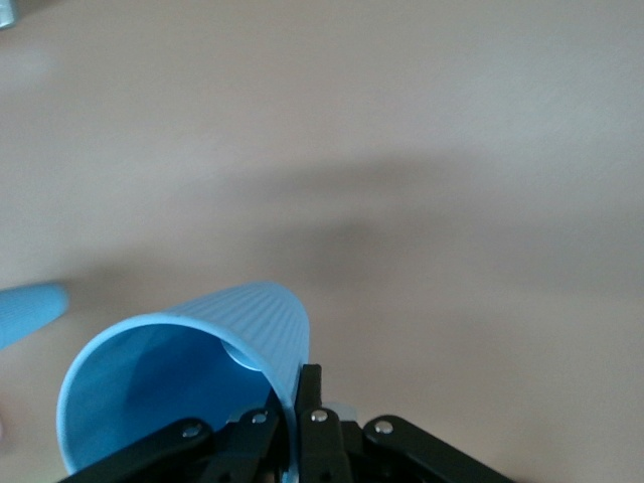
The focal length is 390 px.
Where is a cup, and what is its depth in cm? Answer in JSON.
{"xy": [206, 359], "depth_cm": 20.2}
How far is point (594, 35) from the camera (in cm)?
31.7
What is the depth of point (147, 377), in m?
0.161
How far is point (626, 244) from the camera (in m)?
0.342
